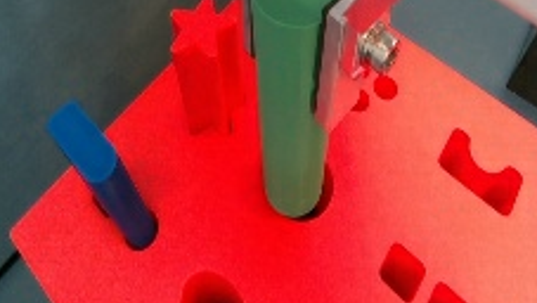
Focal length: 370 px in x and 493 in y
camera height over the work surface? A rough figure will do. It's 0.23 meters up.
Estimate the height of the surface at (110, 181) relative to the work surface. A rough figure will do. Its height is 0.10 meters.
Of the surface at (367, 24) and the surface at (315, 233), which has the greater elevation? It's the surface at (367, 24).
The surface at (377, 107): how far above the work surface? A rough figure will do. It's 0.05 meters up.
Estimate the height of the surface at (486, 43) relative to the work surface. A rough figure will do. It's 0.00 meters up.
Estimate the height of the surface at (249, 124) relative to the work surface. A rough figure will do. Its height is 0.05 meters.
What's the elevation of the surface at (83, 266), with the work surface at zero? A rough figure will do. Its height is 0.05 meters.
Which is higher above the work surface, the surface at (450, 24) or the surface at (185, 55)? The surface at (185, 55) is higher.
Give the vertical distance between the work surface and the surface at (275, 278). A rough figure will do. Its height is 0.05 meters.
